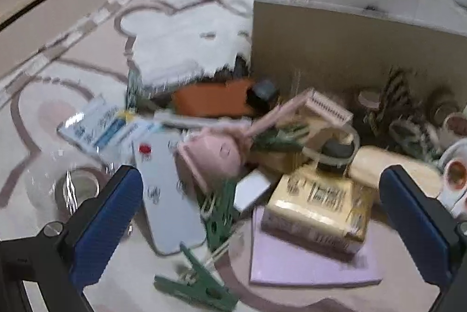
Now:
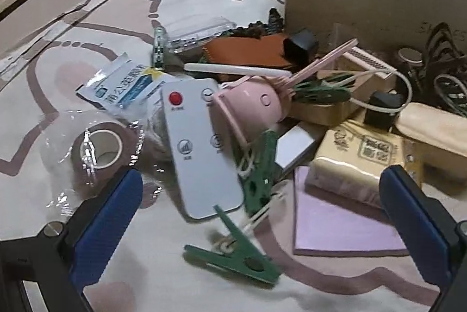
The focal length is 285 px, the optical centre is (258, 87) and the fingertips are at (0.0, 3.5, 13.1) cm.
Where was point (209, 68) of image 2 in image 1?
[176, 119]
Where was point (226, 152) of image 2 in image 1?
[190, 196]
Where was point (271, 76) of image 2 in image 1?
[232, 128]
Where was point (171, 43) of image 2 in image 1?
[143, 88]
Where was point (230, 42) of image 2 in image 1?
[197, 91]
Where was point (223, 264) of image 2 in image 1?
[187, 292]
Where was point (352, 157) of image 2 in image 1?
[302, 202]
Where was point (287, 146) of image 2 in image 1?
[246, 189]
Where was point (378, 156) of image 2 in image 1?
[326, 201]
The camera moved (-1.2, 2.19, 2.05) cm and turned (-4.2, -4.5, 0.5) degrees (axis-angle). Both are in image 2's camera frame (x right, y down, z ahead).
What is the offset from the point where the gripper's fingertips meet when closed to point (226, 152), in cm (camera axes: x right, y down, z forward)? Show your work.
In image 1: (190, 196)
Lens distortion: too large to triangulate
Depth by eye ≈ 16.8 cm
Right of the camera = (x - centre x) · depth / focal length = (226 - 258) · 16.8 / 285 = -1.9 cm
Down from the camera = (y - centre y) · depth / focal length = (152 - 87) · 16.8 / 285 = 3.8 cm
From the fingertips = (right, down, depth) - fingertips = (-1.9, 3.8, 16.8) - (0.0, 3.5, 13.1) = (-1.9, 0.3, 3.7) cm
Between the fingers? no
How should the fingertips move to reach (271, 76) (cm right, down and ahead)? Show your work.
In image 1: (232, 128)
Lens distortion: small
With the camera's turn undone = (232, 128) rotated by (4.2, 4.5, -0.5) degrees = (255, 107)
Shift in y = 107 - 76 = 31 px
Pixels from centre = 107 - 87 = 20 px
Depth = (focal length · move down - pixels from centre · move ahead) / shift = (285 · 2.19 - 20 · 2.05) / 31 = (624.15 - 41) / 31 = 583.15 / 31 = 18.8 cm
Right of the camera = (x - centre x) · depth / focal length = (271 - 258) · 18.8 / 285 = 0.9 cm
Down from the camera = (y - centre y) · depth / focal length = (76 - 87) · 18.8 / 285 = -0.7 cm
From the fingertips = (right, down, depth) - fingertips = (0.9, -0.7, 18.8) - (0.0, 3.5, 13.1) = (0.9, -4.2, 5.7) cm
Between the fingers? no
